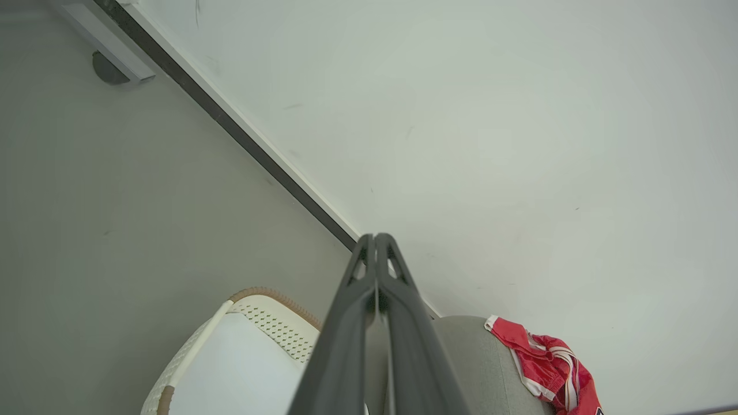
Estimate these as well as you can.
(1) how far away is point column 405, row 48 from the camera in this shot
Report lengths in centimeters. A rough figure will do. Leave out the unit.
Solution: 55
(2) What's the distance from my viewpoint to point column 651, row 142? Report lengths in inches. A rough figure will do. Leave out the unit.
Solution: 23
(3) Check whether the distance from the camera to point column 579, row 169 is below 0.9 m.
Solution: yep
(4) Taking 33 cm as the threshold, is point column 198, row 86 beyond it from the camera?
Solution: yep
